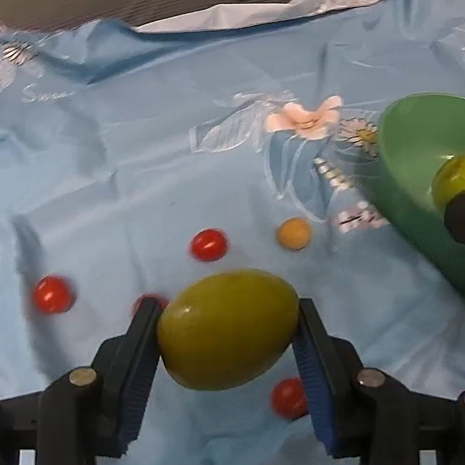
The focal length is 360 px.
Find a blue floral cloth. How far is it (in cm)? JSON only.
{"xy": [89, 138], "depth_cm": 38.4}
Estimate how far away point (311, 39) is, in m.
0.564
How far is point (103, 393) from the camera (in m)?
0.072
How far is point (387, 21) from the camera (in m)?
0.591
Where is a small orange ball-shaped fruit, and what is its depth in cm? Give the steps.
Pixel: (294, 234)
Edge pixels: (278, 243), (310, 226)
Apparent span = sqrt((310 - 278)^2 + (243 - 226)^2) = 36 px
Actual span ≈ 2.9 cm
Distance = focal length * actual span / apparent span = 360 * 2.9 / 36 = 29.0 cm
